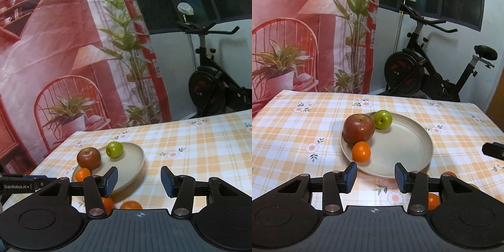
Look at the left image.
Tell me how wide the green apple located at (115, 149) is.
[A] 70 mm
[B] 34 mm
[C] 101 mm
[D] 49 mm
[D] 49 mm
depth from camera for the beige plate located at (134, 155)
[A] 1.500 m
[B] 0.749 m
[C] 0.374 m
[C] 0.374 m
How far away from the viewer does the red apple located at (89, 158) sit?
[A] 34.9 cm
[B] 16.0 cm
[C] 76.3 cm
[A] 34.9 cm
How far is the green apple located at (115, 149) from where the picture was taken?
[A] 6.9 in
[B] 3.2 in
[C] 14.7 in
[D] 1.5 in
[C] 14.7 in
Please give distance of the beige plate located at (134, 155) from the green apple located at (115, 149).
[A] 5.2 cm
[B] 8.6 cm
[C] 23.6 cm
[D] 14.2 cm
[A] 5.2 cm
